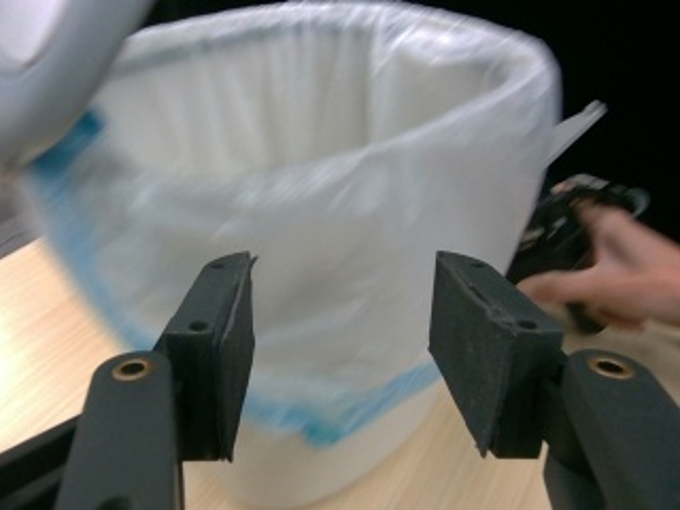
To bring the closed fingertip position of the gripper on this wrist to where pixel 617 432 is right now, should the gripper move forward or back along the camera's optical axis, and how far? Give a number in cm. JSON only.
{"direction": "back", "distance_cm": 5.6}

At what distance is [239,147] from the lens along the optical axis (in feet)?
1.01

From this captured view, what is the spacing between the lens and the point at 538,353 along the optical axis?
7.5cm

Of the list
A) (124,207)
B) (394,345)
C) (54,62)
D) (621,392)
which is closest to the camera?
(621,392)

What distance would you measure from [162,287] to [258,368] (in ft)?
0.16

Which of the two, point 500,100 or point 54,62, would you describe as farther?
point 500,100

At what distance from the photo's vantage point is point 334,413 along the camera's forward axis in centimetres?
17.9

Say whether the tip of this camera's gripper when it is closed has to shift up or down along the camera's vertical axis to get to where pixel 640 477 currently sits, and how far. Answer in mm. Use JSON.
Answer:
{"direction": "down", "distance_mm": 16}

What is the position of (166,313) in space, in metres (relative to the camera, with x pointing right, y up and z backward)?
(-0.052, -0.018, -0.135)

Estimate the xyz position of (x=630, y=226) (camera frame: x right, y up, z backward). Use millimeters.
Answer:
(198, 20, -330)

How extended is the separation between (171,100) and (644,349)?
0.40 metres

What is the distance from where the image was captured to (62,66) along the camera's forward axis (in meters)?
0.09

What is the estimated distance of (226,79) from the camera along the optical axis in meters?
0.28

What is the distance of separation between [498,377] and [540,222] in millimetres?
273

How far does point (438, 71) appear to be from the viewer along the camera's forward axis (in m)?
0.24

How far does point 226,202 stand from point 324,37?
0.20m

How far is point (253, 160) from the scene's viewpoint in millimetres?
319

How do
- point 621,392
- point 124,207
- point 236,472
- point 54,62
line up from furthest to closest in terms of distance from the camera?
point 236,472
point 124,207
point 54,62
point 621,392

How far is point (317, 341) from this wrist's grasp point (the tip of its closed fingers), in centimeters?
5.2

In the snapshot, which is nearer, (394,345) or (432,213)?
(432,213)

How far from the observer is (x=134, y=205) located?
11.9 centimetres

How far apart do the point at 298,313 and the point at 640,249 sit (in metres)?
0.27

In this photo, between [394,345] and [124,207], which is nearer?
[124,207]

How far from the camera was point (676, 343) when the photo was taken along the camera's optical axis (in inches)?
15.42

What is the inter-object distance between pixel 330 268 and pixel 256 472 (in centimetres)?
17.8

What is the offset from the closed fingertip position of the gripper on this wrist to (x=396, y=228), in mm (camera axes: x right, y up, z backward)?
(16, 16, -34)

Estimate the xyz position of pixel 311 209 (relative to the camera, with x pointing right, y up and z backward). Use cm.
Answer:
(-0.8, 1.3, -12.7)
